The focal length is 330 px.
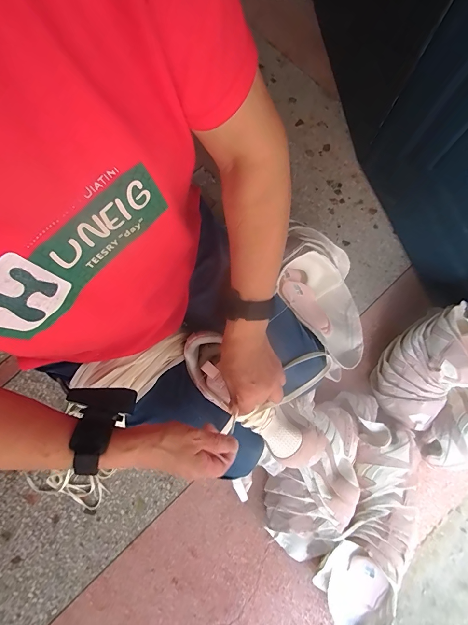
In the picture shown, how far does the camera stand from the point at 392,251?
3.248ft

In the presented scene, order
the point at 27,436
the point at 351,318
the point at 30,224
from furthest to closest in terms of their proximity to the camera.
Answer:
the point at 351,318 > the point at 27,436 > the point at 30,224

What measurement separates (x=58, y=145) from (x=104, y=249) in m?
0.10

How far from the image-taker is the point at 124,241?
0.29m

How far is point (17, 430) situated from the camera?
31.7 cm

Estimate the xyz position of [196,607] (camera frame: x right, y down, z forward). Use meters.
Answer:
(-0.093, 0.736, 0.827)

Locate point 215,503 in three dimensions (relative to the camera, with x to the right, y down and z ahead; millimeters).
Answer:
(-47, 493, 858)

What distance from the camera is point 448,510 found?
0.89 meters

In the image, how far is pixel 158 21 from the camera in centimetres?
18.7

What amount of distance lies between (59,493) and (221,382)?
2.327 ft

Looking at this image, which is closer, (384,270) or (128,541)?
(128,541)

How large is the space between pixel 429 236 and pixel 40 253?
0.93 meters

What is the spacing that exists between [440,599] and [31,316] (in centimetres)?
119.4

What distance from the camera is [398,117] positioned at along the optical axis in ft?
2.73

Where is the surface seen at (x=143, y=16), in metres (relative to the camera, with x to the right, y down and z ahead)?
(-0.049, -0.161, 0.180)

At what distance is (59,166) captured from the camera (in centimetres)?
20.8

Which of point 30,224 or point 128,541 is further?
point 128,541

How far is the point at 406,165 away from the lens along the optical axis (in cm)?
86.1

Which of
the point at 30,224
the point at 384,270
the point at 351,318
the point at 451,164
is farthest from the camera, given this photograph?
the point at 384,270

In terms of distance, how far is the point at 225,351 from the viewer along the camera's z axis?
39.0 cm

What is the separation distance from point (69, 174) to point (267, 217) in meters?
0.18

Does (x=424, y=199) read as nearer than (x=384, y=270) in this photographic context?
Yes

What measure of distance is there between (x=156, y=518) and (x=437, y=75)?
3.986ft
